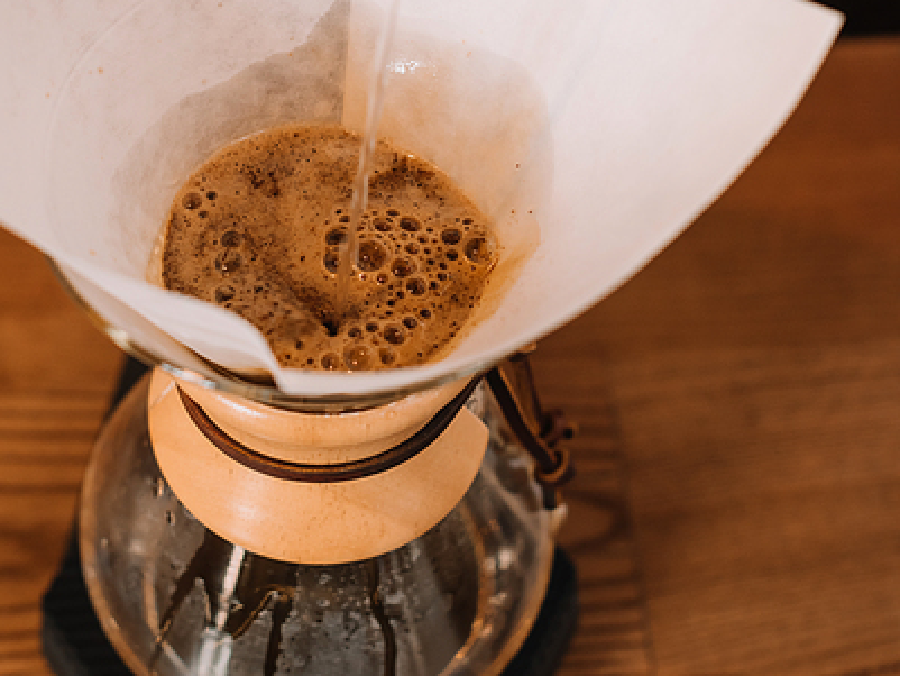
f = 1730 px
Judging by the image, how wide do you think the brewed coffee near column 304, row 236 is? 3.0 inches
